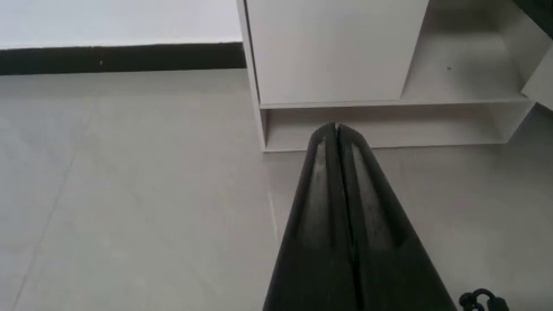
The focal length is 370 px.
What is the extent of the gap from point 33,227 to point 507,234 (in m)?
0.705

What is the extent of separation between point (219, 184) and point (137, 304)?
0.200 meters

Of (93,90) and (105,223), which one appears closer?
(105,223)

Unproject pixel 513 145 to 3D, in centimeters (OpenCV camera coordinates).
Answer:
(41.4, -1.8, 60.7)

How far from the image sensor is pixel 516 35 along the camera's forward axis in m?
0.524

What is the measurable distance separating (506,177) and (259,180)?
405 mm

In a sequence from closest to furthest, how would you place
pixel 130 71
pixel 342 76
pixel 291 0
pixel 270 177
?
pixel 291 0 → pixel 342 76 → pixel 270 177 → pixel 130 71

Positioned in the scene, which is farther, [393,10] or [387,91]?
[387,91]

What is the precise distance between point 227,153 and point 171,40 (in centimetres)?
24.5

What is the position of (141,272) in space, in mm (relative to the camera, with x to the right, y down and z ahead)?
(-186, 161, 520)

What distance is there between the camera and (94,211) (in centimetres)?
57.6

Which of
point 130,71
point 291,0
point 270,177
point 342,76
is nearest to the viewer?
point 291,0

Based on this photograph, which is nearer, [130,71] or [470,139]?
[470,139]

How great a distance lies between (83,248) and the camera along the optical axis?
0.544 metres

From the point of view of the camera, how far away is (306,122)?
0.628 meters

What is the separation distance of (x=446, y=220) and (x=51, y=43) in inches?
29.49

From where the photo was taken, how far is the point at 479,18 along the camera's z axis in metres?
0.594

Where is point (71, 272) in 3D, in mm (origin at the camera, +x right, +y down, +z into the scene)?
(-282, 161, 528)

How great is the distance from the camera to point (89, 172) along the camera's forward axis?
2.023 feet

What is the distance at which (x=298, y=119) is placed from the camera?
63.5cm

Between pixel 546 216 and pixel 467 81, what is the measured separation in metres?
0.245

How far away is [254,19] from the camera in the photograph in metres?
0.411

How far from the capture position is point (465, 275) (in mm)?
488
